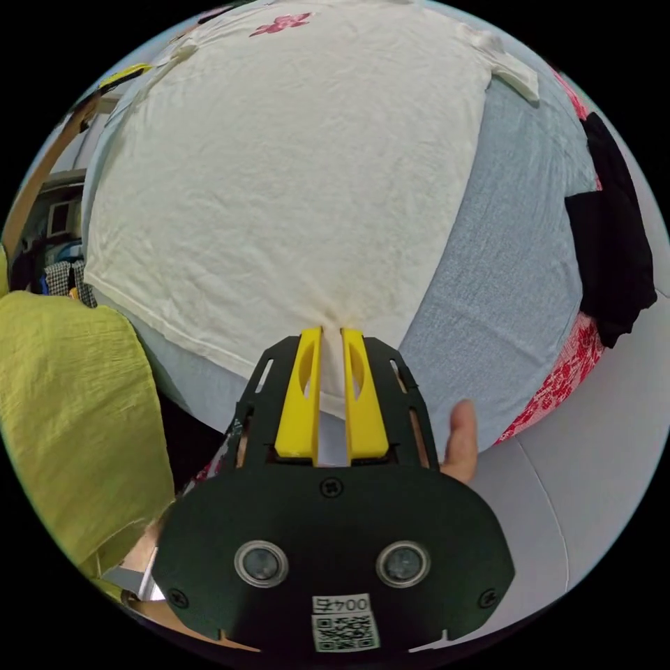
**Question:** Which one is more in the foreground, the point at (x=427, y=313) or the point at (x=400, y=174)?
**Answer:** That's the point at (x=400, y=174).

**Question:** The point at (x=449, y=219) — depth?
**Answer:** 16.3 centimeters, roughly.

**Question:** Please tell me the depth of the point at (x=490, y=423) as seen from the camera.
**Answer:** It's roughly 28.0 centimeters from the lens.

